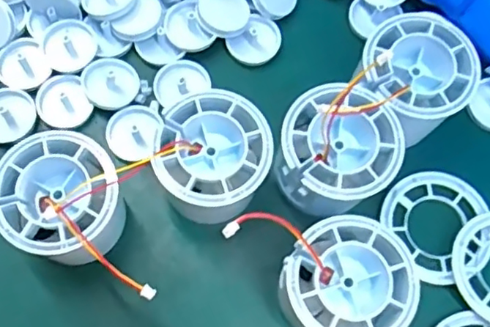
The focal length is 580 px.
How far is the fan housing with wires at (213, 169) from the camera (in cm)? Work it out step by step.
Edges: (212, 88), (212, 225)
Actual size ~ 6.7 cm
Size in the image = 225 - 88 = 137 px
Depth = focal length * actual size / size in the image = 580 * 6.7 / 137 = 28.4 cm
